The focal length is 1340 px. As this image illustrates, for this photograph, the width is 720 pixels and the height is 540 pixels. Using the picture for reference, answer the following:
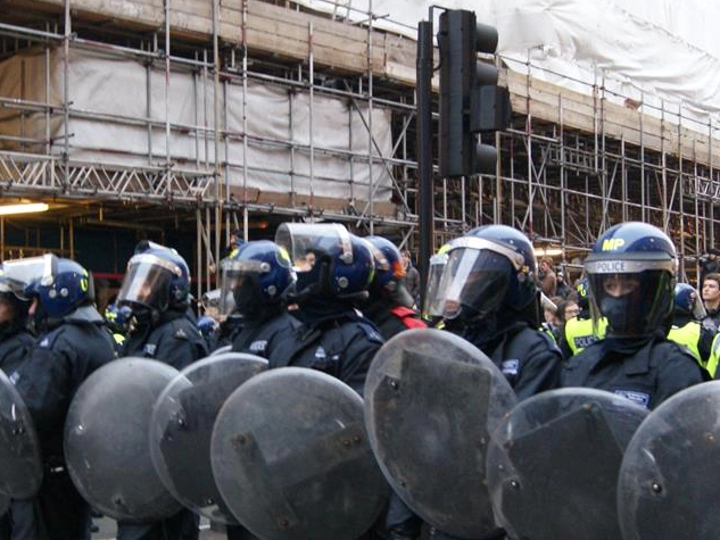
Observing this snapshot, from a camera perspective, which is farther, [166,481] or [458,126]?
[458,126]

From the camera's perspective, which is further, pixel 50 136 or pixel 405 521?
pixel 50 136

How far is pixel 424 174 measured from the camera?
824 centimetres

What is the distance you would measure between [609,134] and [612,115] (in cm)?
39

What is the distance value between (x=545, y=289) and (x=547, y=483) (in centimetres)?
1103

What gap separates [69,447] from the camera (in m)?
5.74

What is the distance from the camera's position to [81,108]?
54.3 feet

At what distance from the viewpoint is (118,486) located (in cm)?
566

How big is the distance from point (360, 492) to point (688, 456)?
1.84 m

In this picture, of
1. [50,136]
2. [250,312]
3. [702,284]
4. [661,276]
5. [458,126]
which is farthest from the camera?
[50,136]

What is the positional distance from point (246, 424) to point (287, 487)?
28 centimetres

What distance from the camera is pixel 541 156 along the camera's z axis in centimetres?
2434

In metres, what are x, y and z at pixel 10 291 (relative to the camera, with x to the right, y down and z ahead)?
(-1.70, 0.11, 6.49)

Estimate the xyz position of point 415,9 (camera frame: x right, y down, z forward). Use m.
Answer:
(0.91, -4.26, 22.07)

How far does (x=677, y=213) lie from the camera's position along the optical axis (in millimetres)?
30079

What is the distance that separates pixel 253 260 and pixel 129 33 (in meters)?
11.9

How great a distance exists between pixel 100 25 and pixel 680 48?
1534 centimetres

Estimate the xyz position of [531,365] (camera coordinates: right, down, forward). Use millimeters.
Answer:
(589, 328, 4596)

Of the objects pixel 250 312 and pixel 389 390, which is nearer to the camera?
pixel 389 390

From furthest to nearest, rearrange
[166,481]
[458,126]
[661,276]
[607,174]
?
[607,174] → [458,126] → [166,481] → [661,276]

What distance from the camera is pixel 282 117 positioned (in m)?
19.0

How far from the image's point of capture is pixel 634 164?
26072mm

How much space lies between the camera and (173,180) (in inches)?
672
